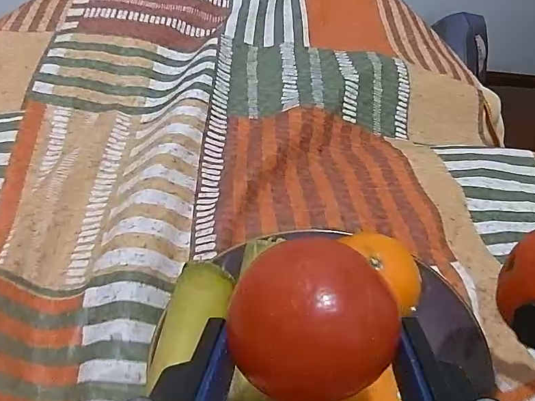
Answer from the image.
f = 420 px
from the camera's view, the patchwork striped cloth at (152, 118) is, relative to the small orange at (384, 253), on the left.
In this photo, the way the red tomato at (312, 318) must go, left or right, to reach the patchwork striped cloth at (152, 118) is left.
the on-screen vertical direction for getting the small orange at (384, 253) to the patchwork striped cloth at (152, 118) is up
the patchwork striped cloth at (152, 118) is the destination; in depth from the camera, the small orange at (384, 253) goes farther
